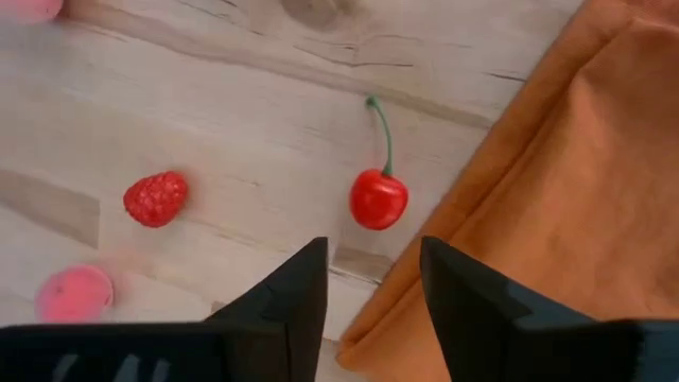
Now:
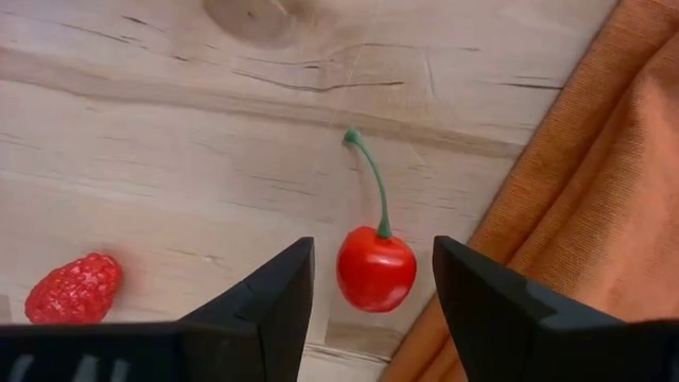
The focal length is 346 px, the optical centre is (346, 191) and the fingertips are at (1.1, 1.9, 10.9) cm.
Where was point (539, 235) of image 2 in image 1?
[501, 188]
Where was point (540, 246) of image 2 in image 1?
[501, 197]
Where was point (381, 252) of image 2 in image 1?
[384, 185]
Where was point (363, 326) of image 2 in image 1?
[364, 252]
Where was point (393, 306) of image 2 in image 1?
[388, 224]
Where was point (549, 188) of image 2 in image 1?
[510, 154]
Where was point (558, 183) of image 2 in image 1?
[516, 150]
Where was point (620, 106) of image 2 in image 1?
[563, 97]
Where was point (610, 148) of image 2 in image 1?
[553, 128]
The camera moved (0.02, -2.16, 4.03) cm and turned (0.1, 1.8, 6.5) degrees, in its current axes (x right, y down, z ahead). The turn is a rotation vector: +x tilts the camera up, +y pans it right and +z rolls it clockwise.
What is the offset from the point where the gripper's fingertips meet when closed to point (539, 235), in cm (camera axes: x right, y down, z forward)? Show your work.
Same point in image 1: (501, 188)
Lens distortion: small
Without the rotation = (501, 188) rotated by (-0.1, -1.8, -6.5) degrees = (487, 172)
Parallax in y = 172 - 235 = -63 px
Pixels from centre = 172 - 191 = -19 px
Depth = (focal length · move down - pixels from centre · move ahead) / parallax = (346 · (-2.16) - (-19) · 4.03) / (-63) = (-747.36 - (-76.57)) / (-63) = -670.79 / (-63) = 10.6 cm
Right of the camera = (x - centre x) · depth / focal length = (539 - 346) · 10.6 / 346 = 5.9 cm
Down from the camera = (y - centre y) · depth / focal length = (235 - 191) · 10.6 / 346 = 1.3 cm
Offset = (right, down, depth) - fingertips = (5.9, 1.3, 10.6) - (1.1, 1.9, 10.9) = (4.8, -0.6, -0.3) cm
Between the fingers? maybe
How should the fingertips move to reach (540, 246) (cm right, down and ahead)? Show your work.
Same point in image 1: (501, 197)
Lens distortion: small
Without the rotation = (501, 197) rotated by (-0.1, -1.8, -6.5) degrees = (488, 181)
Parallax in y = 181 - 246 = -65 px
Pixels from centre = 181 - 191 = -10 px
Depth = (focal length · move down - pixels from centre · move ahead) / parallax = (346 · (-2.16) - (-10) · 4.03) / (-65) = (-747.36 - (-40.3)) / (-65) = -707.06 / (-65) = 10.9 cm
Right of the camera = (x - centre x) · depth / focal length = (540 - 346) · 10.9 / 346 = 6.1 cm
Down from the camera = (y - centre y) · depth / focal length = (246 - 191) · 10.9 / 346 = 1.7 cm
Offset = (right, down, depth) - fingertips = (6.1, 1.7, 10.9) - (1.1, 1.9, 10.9) = (5.0, -0.2, 0.0) cm
Between the fingers? no
